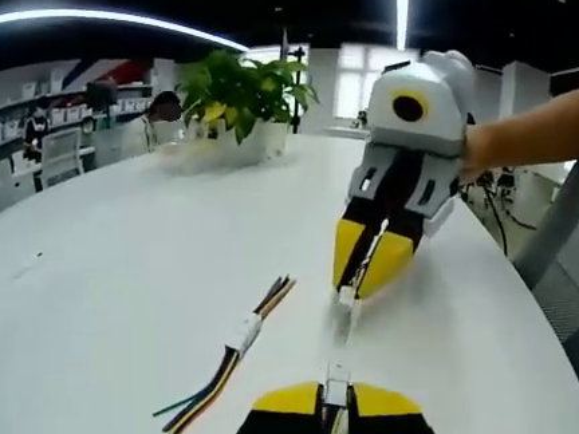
### depth from camera for the spot at pixel <165, 63>
Answer in metres. Digits only.
5.670

### Give the 3D distance separating the small white JST connector located at <337, 387> and the potted plant located at <243, 94>. Answer in metres. Digits only.
0.678

### Depth of the small white JST connector located at <337, 387> from the viewer? Answer in metres. Digits only.
0.109

